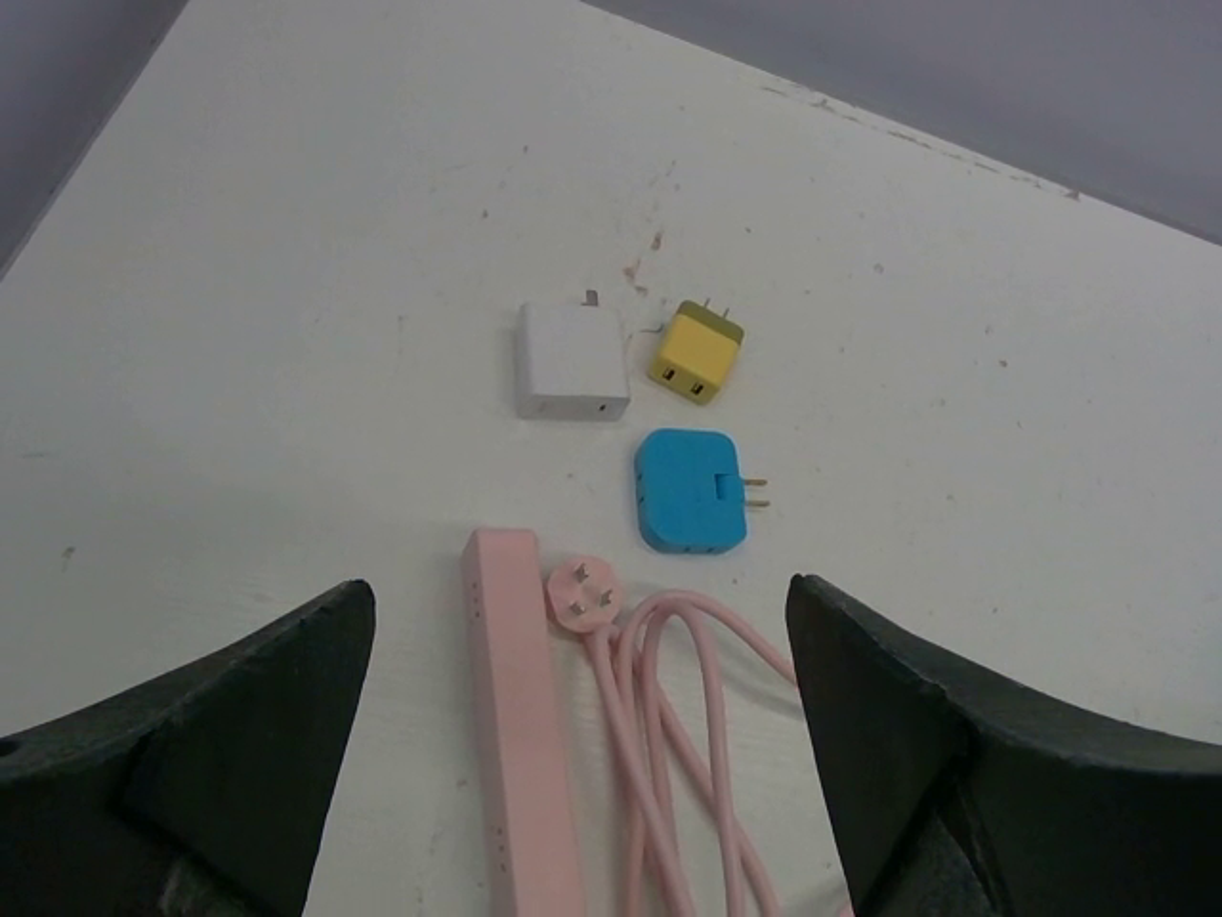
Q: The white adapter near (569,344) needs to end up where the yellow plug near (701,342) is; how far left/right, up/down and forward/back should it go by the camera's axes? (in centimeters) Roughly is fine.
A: right: 7 cm / up: 1 cm / forward: 3 cm
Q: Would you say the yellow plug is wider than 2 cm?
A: yep
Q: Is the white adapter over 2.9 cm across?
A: yep
